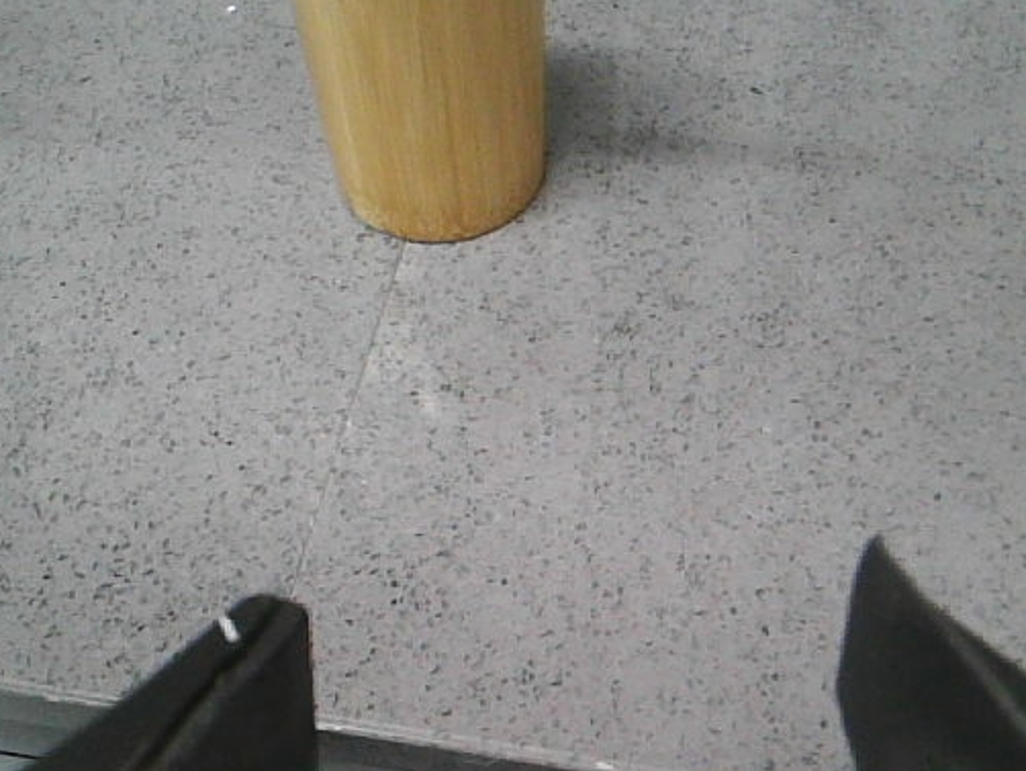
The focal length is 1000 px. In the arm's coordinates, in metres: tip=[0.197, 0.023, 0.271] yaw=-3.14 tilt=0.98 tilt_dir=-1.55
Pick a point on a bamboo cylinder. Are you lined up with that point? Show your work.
Bamboo cylinder: at (430, 70)
Where the gripper would land if it went straight down: below the picture
Gap right in the picture: about -0.041 m
Gap up in the picture: about 0.214 m
Picture right, in the arm's axes = (cos(yaw), sin(yaw)) = (cos(-3.14), sin(-3.14)) = (-1.000, -0.002)
Picture up, in the arm's axes = (-sin(yaw), cos(yaw)) = (0.002, -1.000)
Move = gap right * picture right + gap up * picture up = -0.041 * (-1.000, -0.002) + 0.214 * (0.002, -1.000) = (0.041, -0.214) m
Goal = tip + move = (0.197, 0.023) + (0.041, -0.214) = (0.238, -0.191) m
Length of the move = sqrt(0.041^2 + (-0.214)^2) = 0.218 m
Lined up (within 0.02 m)? 0.218 >= 0.02, so no
